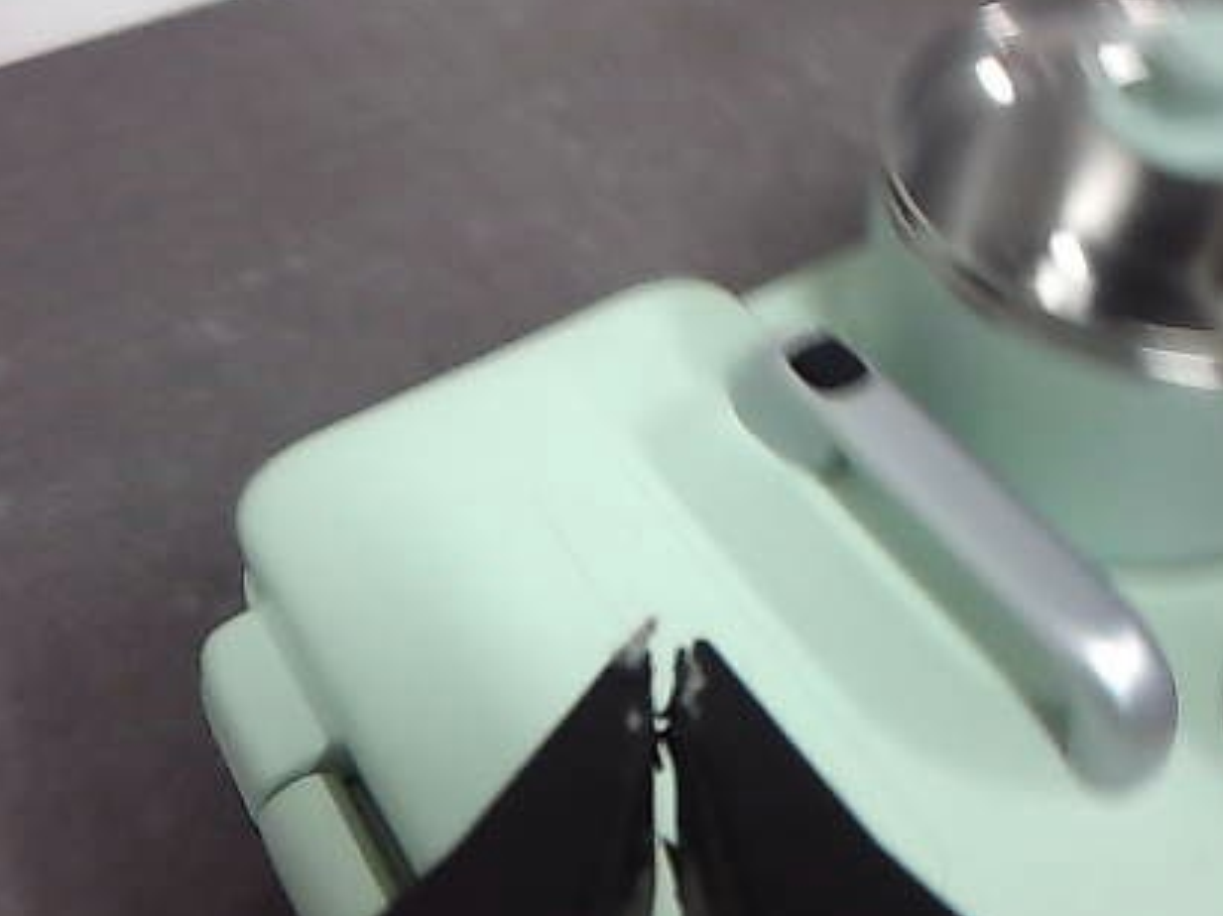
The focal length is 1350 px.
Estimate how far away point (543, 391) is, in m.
0.393
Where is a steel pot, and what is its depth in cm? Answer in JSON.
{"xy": [1141, 346], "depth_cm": 33.0}
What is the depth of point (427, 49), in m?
0.670
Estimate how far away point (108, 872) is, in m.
0.388
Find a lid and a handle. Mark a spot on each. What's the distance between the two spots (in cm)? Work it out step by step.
Lid: pixel (1156, 182), depth ≈ 37.4 cm
Handle: pixel (1075, 646), depth ≈ 29.5 cm
Offset in the image plane ≈ 12.1 cm
Depth offset = 37.4 - 29.5 = 7.9 cm
Straight-line distance = √(offset in the image plane² + depth offset²) = √(12.1² + 7.9²) = 14.5 cm
